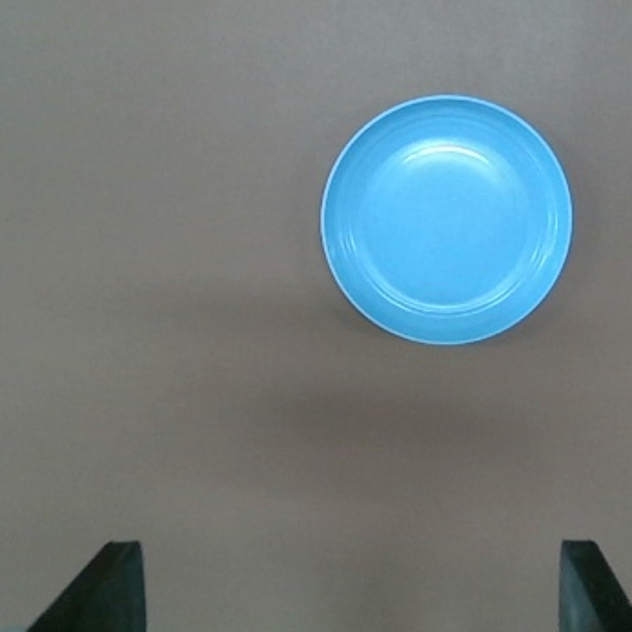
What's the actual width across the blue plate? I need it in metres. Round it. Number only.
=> 0.20
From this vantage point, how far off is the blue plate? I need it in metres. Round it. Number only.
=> 0.57
